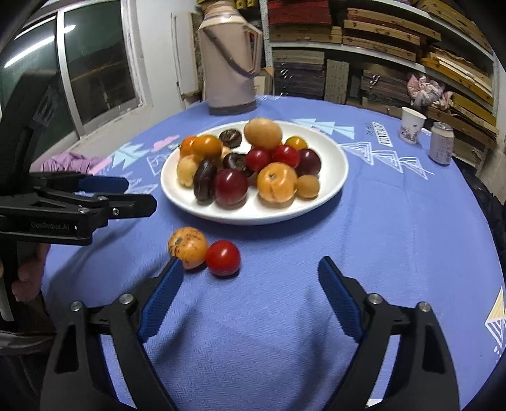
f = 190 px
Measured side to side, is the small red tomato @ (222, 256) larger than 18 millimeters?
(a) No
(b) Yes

b

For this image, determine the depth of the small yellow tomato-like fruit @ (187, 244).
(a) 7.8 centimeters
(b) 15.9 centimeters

b

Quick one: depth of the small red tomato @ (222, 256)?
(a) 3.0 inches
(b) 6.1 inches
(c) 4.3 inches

b

